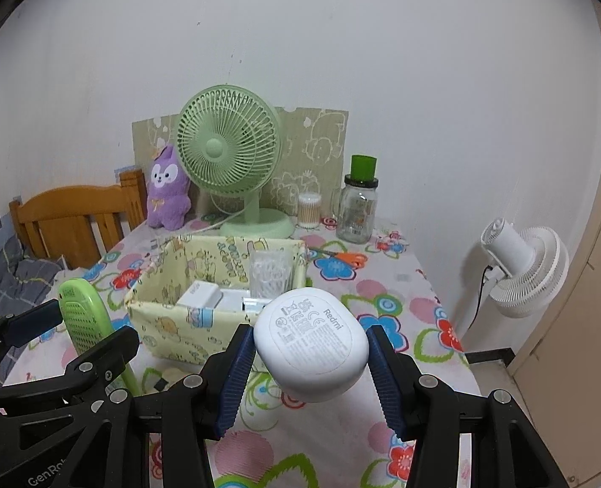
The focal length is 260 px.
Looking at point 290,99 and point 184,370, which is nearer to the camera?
point 184,370

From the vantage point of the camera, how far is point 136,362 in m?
0.27

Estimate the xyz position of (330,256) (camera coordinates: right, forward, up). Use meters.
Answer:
(0.060, 0.511, -0.025)

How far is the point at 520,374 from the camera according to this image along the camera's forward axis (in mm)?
840

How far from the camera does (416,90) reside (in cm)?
51.9

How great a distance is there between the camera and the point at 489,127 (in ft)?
1.75

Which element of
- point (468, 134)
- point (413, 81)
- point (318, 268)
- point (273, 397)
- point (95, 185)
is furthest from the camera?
point (95, 185)

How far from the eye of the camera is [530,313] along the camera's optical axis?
0.46 meters

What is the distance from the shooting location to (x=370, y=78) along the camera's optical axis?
519 mm

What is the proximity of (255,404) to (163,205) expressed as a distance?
519 millimetres

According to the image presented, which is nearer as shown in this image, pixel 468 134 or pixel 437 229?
pixel 468 134

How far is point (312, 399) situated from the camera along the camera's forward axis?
0.10 metres

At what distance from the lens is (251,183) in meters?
0.46

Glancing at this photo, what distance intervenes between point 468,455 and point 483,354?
1.17m

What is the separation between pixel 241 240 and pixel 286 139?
1.167ft

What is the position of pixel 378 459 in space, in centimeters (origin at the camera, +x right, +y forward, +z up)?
(7.4, 17.9, -20.7)

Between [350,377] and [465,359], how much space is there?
11.83 inches

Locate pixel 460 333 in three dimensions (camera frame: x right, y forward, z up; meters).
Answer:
(0.524, 0.698, -0.285)

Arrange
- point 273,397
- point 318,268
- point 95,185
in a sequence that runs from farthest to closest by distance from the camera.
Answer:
point 95,185 → point 318,268 → point 273,397

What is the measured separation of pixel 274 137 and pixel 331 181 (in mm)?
267

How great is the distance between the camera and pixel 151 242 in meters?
0.55

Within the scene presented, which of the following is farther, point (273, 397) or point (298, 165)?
point (298, 165)

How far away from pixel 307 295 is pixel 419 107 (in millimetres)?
633
